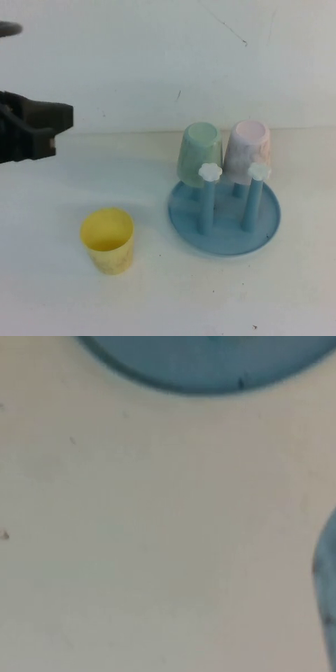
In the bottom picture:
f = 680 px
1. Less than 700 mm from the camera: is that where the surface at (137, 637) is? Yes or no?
Yes.
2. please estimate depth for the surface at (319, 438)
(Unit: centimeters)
37.8
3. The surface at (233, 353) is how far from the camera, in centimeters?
38.7
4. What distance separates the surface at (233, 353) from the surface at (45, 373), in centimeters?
10.5
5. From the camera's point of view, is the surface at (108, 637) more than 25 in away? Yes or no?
No.
